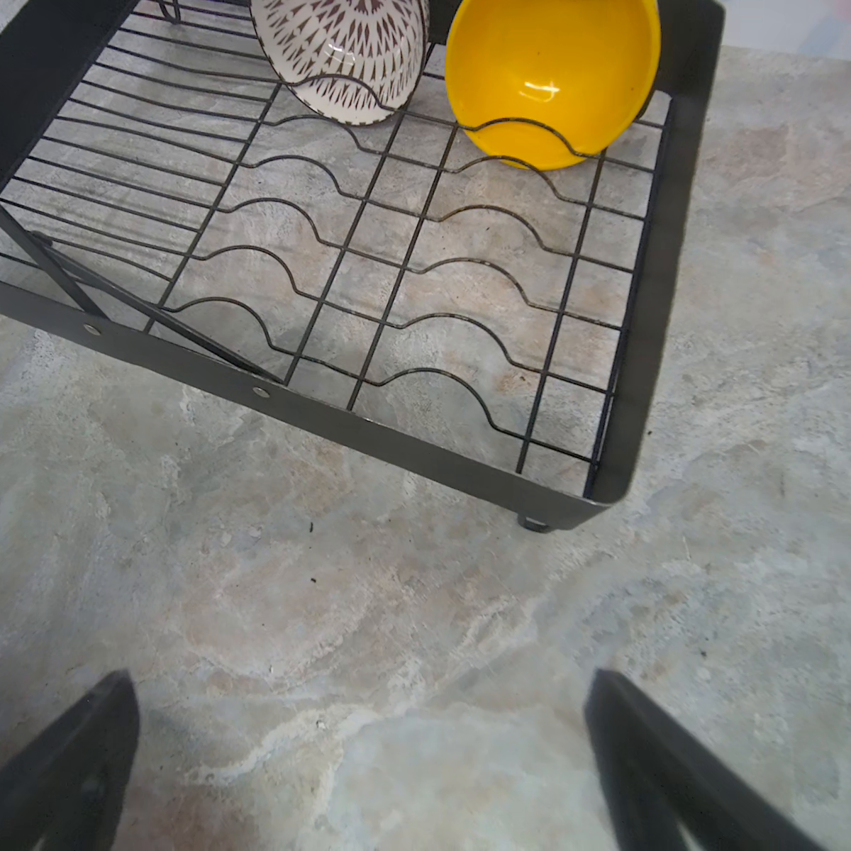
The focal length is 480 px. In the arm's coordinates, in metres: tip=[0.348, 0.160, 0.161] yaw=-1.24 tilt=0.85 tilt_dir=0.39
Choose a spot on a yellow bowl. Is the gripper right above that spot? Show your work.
Yellow bowl: at (558, 63)
Spot straight below the gripper: (380, 658)
Gap right in the image: about 0.113 m
Gap up in the image: about 0.301 m
Image right, in the arm's axes = (cos(yaw), sin(yaw)) = (cos(-1.24), sin(-1.24)) = (0.325, -0.946)
Image up, in the arm's axes = (-sin(yaw), cos(yaw)) = (0.946, 0.325)
Move = gap right * image right + gap up * image up = 0.113 * (0.325, -0.946) + 0.301 * (0.946, 0.325) = (0.321, -0.009) m
New position = tip + move = (0.348, 0.160) + (0.321, -0.009) = (0.669, 0.151) m
Distance to move = sqrt(0.321^2 + (-0.009)^2) = 0.321 m
Lined up (within 0.02 m)? 0.321 >= 0.02, so no
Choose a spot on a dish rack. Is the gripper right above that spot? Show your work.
Dish rack: at (416, 296)
Spot straight below the gripper: (380, 658)
Gap right in the image: about 0.026 m
Gap up in the image: about 0.186 m
Image right, in the arm's axes = (cos(yaw), sin(yaw)) = (cos(-1.24), sin(-1.24)) = (0.325, -0.946)
Image up, in the arm's axes = (-sin(yaw), cos(yaw)) = (0.946, 0.325)
Move = gap right * image right + gap up * image up = 0.026 * (0.325, -0.946) + 0.186 * (0.946, 0.325) = (0.184, 0.036) m
New position = tip + move = (0.348, 0.160) + (0.184, 0.036) = (0.532, 0.196) m
Distance to move = sqrt(0.184^2 + 0.036^2) = 0.187 m
Lined up (within 0.02 m)? 0.187 >= 0.02, so no
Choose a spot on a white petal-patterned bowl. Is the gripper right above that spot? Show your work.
White petal-patterned bowl: at (345, 51)
Spot straight below the gripper: (380, 658)
Gap right in the image: about -0.015 m
Gap up in the image: about 0.354 m
Image right, in the arm's axes = (cos(yaw), sin(yaw)) = (cos(-1.24), sin(-1.24)) = (0.325, -0.946)
Image up, in the arm's axes = (-sin(yaw), cos(yaw)) = (0.946, 0.325)
Move = gap right * image right + gap up * image up = -0.015 * (0.325, -0.946) + 0.354 * (0.946, 0.325) = (0.330, 0.129) m
New position = tip + move = (0.348, 0.160) + (0.330, 0.129) = (0.678, 0.289) m
Distance to move = sqrt(0.330^2 + 0.129^2) = 0.354 m
Lined up (within 0.02 m)? 0.354 >= 0.02, so no
